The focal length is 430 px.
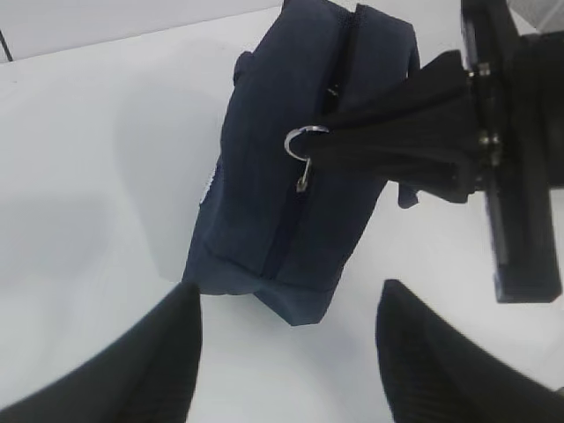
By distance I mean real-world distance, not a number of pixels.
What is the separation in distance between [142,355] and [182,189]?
37.3cm

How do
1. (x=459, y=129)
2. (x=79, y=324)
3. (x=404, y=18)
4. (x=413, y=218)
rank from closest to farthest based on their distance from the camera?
(x=459, y=129)
(x=79, y=324)
(x=413, y=218)
(x=404, y=18)

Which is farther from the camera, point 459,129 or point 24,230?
point 24,230

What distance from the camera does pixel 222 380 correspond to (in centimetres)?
36.4

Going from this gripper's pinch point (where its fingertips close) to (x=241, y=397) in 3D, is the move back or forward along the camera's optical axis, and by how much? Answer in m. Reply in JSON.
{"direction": "forward", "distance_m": 0.240}

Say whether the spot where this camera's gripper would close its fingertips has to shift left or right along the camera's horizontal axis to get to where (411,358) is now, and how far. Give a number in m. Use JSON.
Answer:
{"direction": "right", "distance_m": 0.029}

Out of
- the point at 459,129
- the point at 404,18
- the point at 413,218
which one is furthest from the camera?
the point at 404,18

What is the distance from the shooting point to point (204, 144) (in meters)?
0.49

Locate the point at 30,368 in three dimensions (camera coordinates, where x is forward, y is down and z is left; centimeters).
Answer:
(33.8, 13.3, 19.5)

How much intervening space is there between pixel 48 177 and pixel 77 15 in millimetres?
193

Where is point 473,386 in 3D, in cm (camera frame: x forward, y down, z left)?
(7.5, 3.2, -3.3)

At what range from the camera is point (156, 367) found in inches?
3.74

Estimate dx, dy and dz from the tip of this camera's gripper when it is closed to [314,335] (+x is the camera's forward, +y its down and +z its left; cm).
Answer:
(28.1, 9.6, -2.7)

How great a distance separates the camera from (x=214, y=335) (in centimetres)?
38.1

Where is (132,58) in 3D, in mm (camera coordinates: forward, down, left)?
(528, -168, 181)

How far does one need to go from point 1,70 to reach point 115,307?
30.0cm

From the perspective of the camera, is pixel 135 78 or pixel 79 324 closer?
pixel 79 324

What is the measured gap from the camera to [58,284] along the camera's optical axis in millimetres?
375

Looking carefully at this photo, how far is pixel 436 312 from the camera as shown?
0.10 m

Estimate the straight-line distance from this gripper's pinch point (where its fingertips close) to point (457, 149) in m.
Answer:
0.10

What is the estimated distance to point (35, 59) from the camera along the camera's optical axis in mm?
494

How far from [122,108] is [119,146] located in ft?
0.17

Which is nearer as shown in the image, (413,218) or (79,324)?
(79,324)

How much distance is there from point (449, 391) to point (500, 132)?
0.11 m

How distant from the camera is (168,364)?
0.339ft

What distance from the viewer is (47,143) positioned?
0.44m

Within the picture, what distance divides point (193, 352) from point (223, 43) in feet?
1.70
